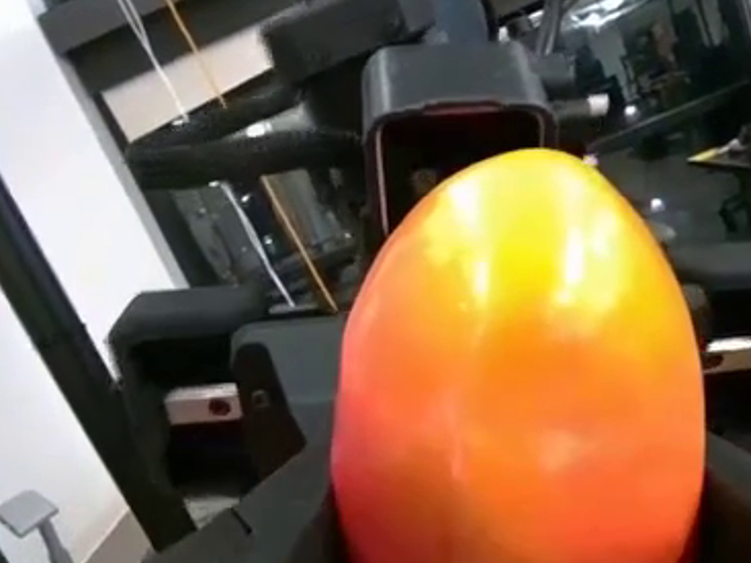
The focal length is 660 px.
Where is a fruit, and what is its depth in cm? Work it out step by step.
Pixel: (514, 482)
Edge pixels: (336, 423), (703, 428)
Size in the image = sqrt((703 - 336)^2 + (428 - 423)^2) = 367 px
True size: about 4.6 cm
Depth = focal length * true size / size in the image = 660 * 4.6 / 367 = 8.3 cm
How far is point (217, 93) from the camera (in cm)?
337.5
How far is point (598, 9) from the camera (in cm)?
337.5
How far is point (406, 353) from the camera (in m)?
0.079
